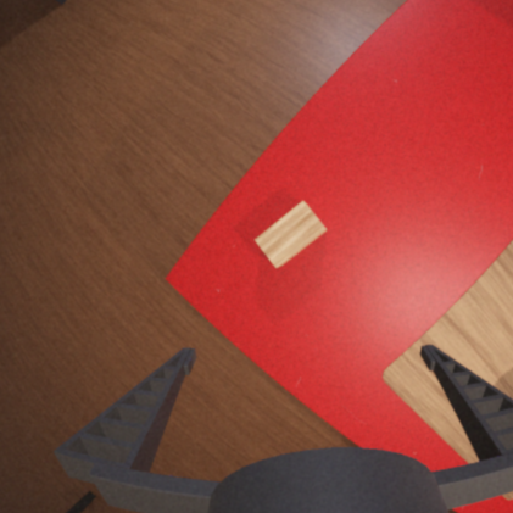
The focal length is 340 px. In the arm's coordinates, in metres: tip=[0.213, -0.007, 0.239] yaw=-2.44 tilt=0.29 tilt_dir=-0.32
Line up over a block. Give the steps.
Block: at (290, 234)
Where the gripper would land: (331, 284)
Error right in the picture ≈ -0.042 m
Error up in the picture ≈ 0.057 m
Picture right, in the arm's axes = (cos(yaw), sin(yaw)) = (cos(-2.44), sin(-2.44)) = (-0.764, -0.645)
Picture up, in the arm's axes = (-sin(yaw), cos(yaw)) = (0.645, -0.764)
Move = error right × picture right + error up × picture up = -0.042 × (-0.764, -0.645) + 0.057 × (0.645, -0.764) = (0.069, -0.016) m
Goal = tip + move = (0.213, -0.007) + (0.069, -0.016) = (0.282, -0.023) m
Distance to move = √(0.069² + (-0.016)²) = 0.071 m
Already lined up (within 0.02 m)? 0.071 ≥ 0.02, so no
